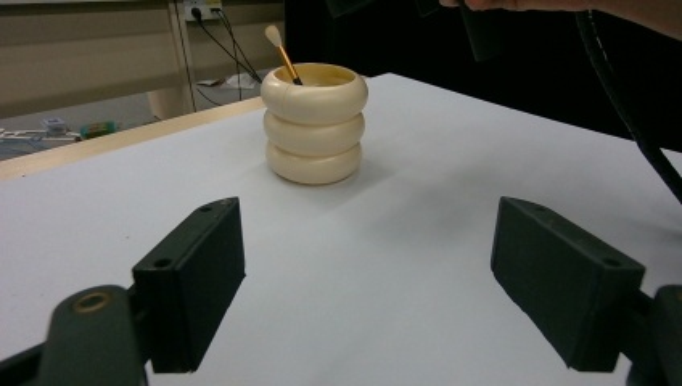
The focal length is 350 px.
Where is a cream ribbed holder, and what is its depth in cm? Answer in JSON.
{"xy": [314, 119], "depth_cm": 30.8}
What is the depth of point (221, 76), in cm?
167.5
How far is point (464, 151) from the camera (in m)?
0.435
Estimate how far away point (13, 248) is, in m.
0.262
